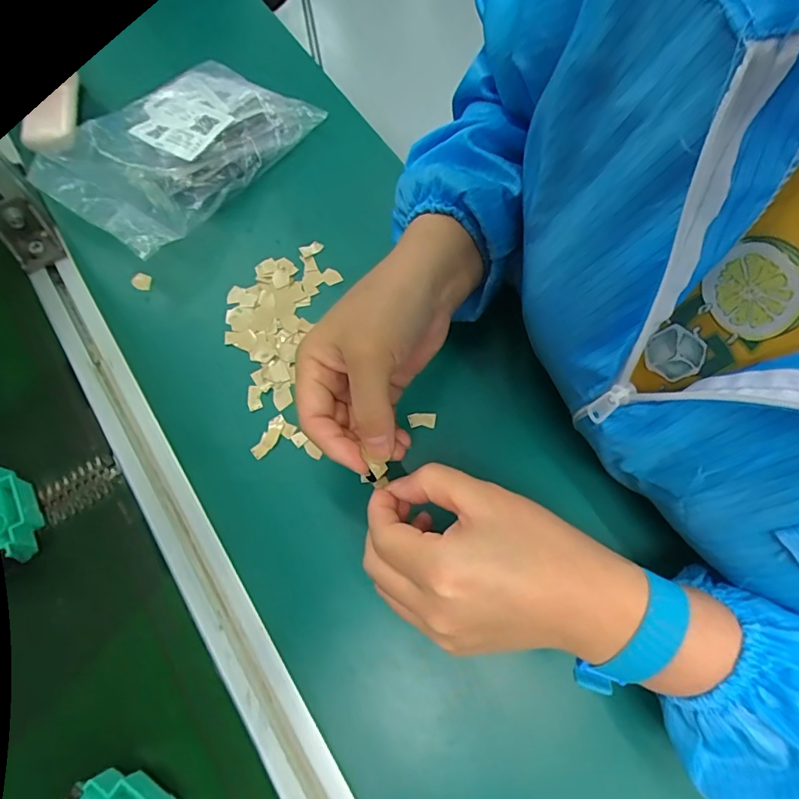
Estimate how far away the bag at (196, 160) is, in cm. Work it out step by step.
Opposite edges: (29, 179), (325, 113)
True size ≈ 25.6 cm
Size in pixels = √((325 − 29)² + (179 − 113)²) = 303 px
Focal length ≈ 500 px
Distance = focal length × true size ÷ size in pixels = 500 × 25.6 ÷ 303 = 42.2 cm
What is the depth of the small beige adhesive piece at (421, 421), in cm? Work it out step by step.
Opposite edges: (407, 420), (436, 420)
True size ≈ 2.2 cm
Size in pixels = 436 − 407 = 29 px
Distance = focal length × true size ÷ size in pixels = 500 × 2.2 ÷ 29 = 37.9 cm
